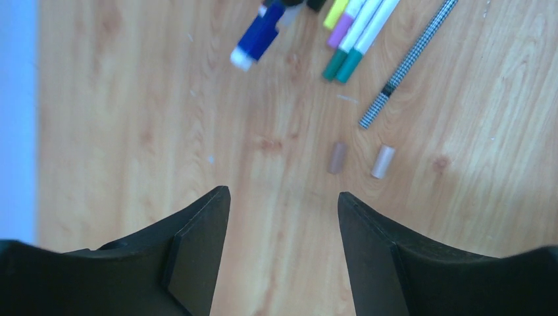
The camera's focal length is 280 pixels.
Query: Say the depth of the surface at (522, 212). In cm, please.
Result: 23.5 centimeters
Query: Give me the range from the camera to the surface at (347, 295). In cm, please.
Result: 30.3 centimeters
Query: What's farther from the viewpoint: the surface at (135, 179) or the surface at (483, 141)?
Result: The surface at (135, 179)
Query: please estimate depth for the surface at (476, 74)
In cm, please.
Result: 23.5 centimeters
Query: Which lies at a shorter distance from the camera: the surface at (383, 296) or the surface at (370, 81)?
Result: The surface at (383, 296)
